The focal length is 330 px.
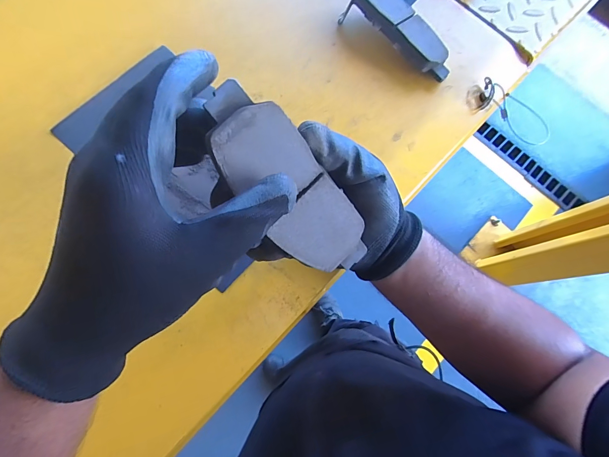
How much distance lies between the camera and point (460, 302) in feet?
0.91

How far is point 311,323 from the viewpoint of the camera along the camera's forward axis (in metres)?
1.36

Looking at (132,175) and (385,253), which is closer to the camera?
(132,175)

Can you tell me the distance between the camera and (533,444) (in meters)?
0.21

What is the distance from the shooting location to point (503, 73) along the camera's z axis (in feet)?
1.24

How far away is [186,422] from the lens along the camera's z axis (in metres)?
0.27

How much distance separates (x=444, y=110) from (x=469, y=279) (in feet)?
0.61

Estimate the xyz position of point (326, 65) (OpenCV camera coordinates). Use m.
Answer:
(0.024, -0.178, 0.358)

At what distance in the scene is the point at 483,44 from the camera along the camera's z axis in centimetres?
38.6

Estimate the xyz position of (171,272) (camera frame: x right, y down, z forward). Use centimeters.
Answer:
(-6.2, 2.0, 15.2)

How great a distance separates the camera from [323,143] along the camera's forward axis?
0.648 ft

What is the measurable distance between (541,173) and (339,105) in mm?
1749

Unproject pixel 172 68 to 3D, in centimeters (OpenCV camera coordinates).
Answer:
(-6.4, -7.8, 15.9)

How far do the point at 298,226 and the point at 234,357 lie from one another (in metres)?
0.14

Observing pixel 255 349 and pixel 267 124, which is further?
pixel 255 349

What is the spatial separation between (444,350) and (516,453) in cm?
11.2

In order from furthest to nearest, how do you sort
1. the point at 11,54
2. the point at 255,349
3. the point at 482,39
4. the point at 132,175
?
1. the point at 482,39
2. the point at 11,54
3. the point at 255,349
4. the point at 132,175

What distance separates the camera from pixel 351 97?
1.136ft

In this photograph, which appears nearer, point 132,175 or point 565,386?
point 132,175

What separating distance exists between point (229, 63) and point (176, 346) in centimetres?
28.6

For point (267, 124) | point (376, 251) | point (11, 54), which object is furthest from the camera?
point (11, 54)

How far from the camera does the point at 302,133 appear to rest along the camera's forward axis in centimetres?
19.3

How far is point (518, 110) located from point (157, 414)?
2.50 metres
